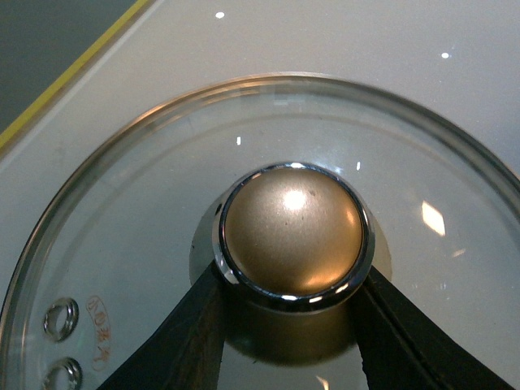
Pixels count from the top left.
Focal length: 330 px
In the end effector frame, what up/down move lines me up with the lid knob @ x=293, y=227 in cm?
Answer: 2.1cm up.
